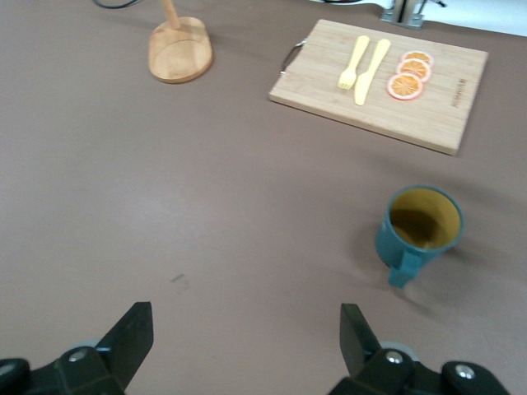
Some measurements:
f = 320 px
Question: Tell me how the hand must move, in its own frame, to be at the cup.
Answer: right: 221 mm; up: 5 mm; forward: 269 mm

